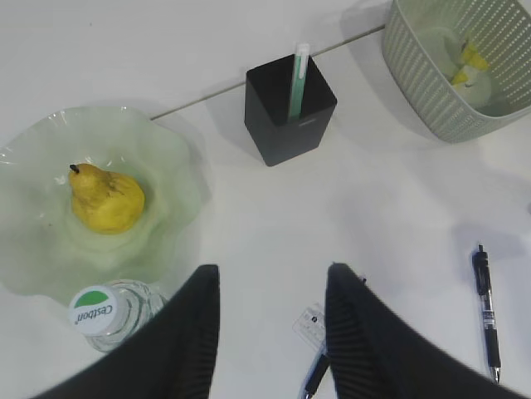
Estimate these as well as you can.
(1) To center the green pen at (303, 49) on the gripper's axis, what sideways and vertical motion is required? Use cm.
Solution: right: 3.4 cm / up: 5.2 cm
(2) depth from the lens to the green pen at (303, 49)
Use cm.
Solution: 42.9 cm
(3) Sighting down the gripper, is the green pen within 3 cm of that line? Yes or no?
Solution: no
